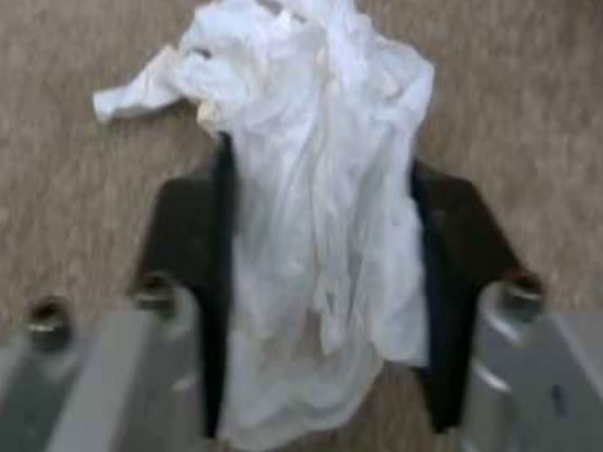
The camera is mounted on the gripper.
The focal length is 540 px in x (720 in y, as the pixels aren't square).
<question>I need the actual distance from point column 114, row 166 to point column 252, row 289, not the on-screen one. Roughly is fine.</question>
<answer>6 cm</answer>
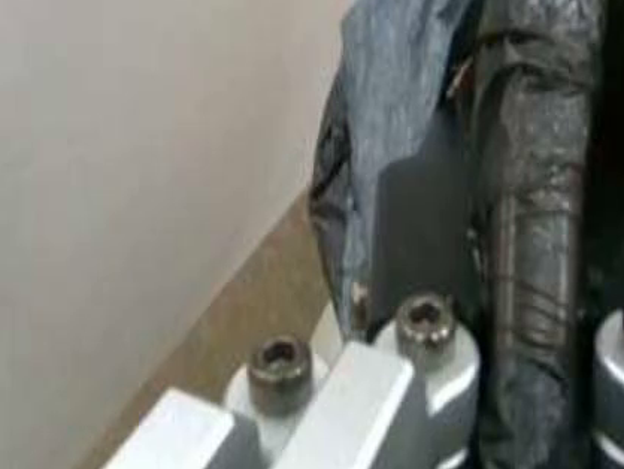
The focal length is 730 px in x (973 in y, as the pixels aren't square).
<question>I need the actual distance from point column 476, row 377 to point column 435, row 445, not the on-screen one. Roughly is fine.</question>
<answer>1 cm</answer>
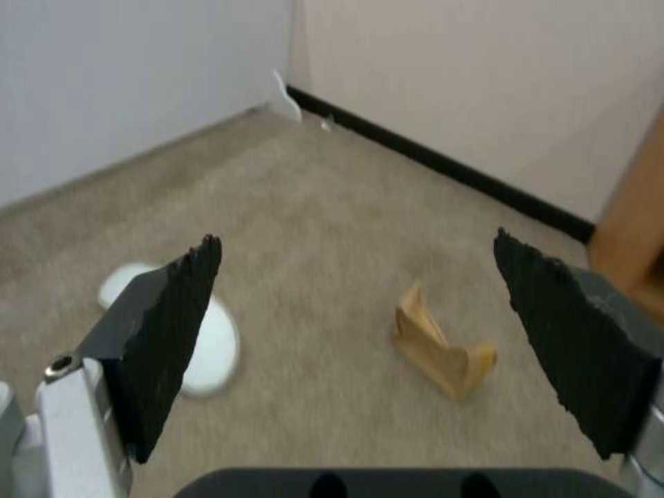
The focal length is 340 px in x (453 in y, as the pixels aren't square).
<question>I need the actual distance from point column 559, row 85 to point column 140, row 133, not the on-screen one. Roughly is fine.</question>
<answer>114 cm</answer>
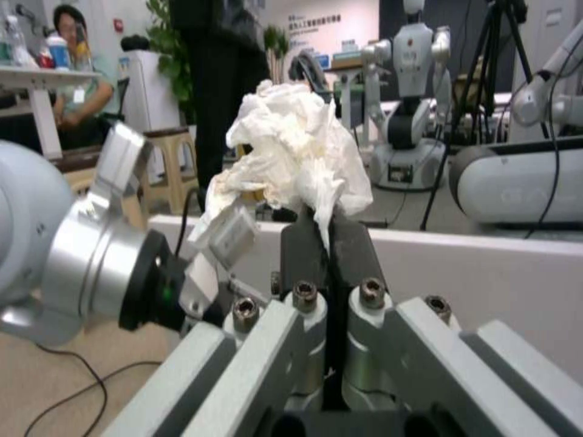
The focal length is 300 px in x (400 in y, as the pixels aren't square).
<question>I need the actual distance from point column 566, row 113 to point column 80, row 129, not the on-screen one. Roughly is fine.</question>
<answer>276 cm</answer>
